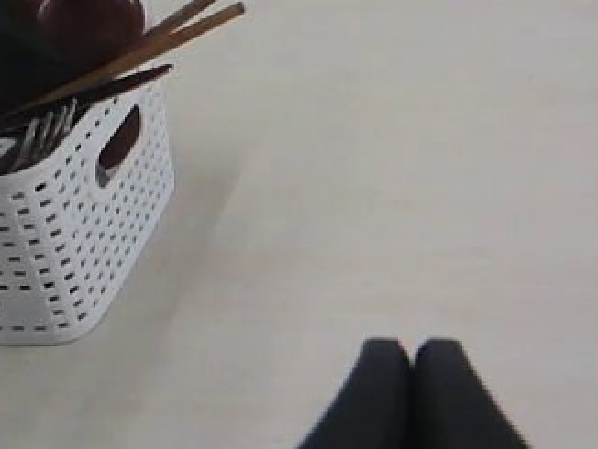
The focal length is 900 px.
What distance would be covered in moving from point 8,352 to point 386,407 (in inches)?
13.19

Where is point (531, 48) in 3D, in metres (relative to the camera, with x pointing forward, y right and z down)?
(0.566, 0.149, -0.113)

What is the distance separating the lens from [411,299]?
1.288ft

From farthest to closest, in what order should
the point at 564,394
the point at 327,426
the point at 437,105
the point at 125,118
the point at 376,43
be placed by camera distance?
1. the point at 376,43
2. the point at 437,105
3. the point at 125,118
4. the point at 564,394
5. the point at 327,426

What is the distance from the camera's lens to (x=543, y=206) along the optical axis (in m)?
0.435

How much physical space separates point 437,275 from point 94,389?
152mm

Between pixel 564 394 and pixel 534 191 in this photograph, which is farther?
pixel 534 191

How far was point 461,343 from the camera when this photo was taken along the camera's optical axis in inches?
14.31

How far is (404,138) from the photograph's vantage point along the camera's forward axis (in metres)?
0.499

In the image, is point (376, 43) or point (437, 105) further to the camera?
point (376, 43)

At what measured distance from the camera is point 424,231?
430mm

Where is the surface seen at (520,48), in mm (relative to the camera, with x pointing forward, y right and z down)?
(568, 142, -113)

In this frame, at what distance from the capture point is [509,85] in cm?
53.3

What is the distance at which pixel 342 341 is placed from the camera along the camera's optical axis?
0.379 metres

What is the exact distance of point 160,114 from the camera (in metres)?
0.451

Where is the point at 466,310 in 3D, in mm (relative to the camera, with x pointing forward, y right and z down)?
(383, 72, 37)

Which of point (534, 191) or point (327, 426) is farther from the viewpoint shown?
point (534, 191)

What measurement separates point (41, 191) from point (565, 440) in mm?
215

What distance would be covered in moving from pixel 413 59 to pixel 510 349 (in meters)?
0.264

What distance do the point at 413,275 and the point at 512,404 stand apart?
0.085m

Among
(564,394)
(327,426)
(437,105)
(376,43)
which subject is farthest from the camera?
(376,43)

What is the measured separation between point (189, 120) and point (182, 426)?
9.31 inches

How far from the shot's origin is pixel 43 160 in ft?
1.187
